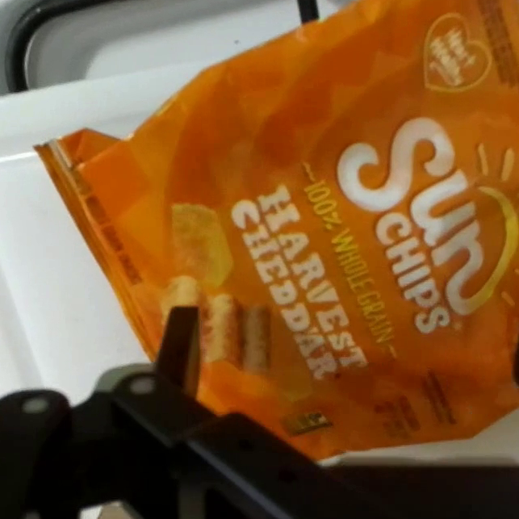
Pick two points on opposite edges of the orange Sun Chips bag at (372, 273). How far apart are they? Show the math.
Actual span ≈ 13.8 cm
Edges: (266, 44), (448, 437)
Apparent span = √((448 - 266)² + (437 - 44)²) = 433 px
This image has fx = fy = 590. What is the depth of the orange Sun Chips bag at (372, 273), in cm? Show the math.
Depth = focal length × actual span / apparent span = 590 × 13.8 / 433 = 18.8 cm
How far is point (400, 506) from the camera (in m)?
0.086
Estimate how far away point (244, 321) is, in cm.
18.5
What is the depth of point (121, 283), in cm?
20.1
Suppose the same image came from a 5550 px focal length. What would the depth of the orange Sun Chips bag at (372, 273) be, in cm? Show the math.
Depth = focal length × actual span / apparent span = 5550 × 13.8 / 433 = 176.9 cm
